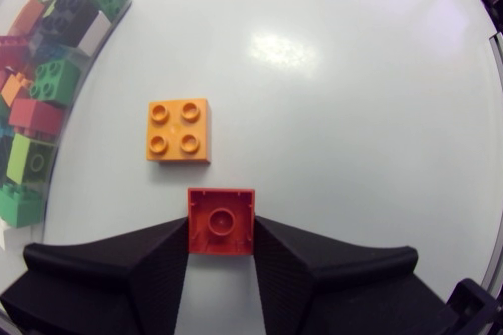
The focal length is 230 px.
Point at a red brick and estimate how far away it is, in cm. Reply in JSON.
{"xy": [221, 221], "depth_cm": 10.6}
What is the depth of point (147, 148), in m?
0.112
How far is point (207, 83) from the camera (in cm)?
13.2
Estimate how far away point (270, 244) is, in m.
0.073
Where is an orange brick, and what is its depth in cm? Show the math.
Location: (179, 130)
Edges: (147, 130), (209, 130)
Apparent size = 209 - 147 = 62 px
Actual size ≈ 3.2 cm
Distance = focal length · actual size / apparent size = 230 · 3.2 / 62 = 11.9 cm
